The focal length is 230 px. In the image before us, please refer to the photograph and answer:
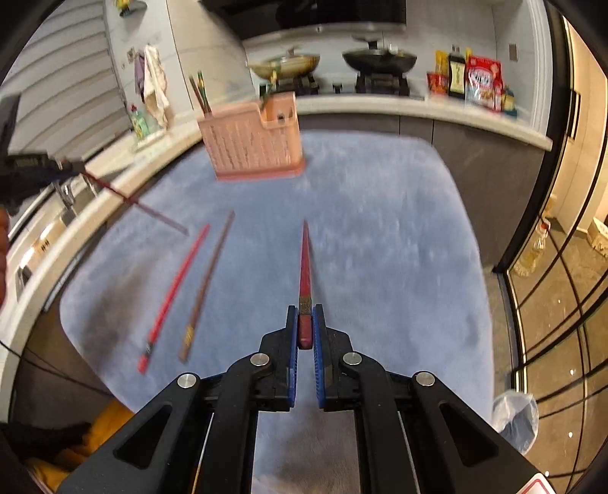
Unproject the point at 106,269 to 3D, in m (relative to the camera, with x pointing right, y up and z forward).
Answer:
(-0.369, -0.026, 0.320)

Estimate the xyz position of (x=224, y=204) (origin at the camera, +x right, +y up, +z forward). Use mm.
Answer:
(-140, 89, 385)

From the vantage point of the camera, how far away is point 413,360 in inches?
7.13

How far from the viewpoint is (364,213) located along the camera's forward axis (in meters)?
0.319

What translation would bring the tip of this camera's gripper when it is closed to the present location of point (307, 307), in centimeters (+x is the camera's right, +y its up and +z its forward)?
(0.0, 0.8, 0.0)

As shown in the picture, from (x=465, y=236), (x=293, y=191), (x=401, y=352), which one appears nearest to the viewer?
(x=401, y=352)

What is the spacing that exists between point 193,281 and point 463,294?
1.054 ft

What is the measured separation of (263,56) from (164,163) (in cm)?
99.1

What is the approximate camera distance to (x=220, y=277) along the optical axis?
0.903ft

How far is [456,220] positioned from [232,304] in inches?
12.57

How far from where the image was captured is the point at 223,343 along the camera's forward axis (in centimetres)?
21.6

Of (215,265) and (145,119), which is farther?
(145,119)

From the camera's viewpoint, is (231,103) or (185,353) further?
(231,103)

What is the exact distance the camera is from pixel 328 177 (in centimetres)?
40.1

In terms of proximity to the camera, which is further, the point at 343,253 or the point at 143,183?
the point at 143,183

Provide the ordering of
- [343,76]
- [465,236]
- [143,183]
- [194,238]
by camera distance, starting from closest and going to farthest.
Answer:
1. [465,236]
2. [194,238]
3. [143,183]
4. [343,76]

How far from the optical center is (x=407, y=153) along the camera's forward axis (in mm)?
443

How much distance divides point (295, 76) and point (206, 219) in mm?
859

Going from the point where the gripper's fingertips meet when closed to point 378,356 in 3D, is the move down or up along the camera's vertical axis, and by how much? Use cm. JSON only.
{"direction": "down", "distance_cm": 5.3}

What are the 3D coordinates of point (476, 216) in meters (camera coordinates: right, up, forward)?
(0.731, 0.168, 0.804)

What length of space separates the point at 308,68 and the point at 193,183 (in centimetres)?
77.0

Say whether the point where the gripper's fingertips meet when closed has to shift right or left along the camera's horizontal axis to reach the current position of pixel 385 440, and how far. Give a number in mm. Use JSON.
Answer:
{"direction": "right", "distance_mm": 17}

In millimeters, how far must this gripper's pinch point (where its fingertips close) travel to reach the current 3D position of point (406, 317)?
128

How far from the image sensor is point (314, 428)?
0.504 feet

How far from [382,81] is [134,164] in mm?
1007

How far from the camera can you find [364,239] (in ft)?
0.940

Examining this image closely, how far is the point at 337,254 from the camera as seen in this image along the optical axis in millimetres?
277
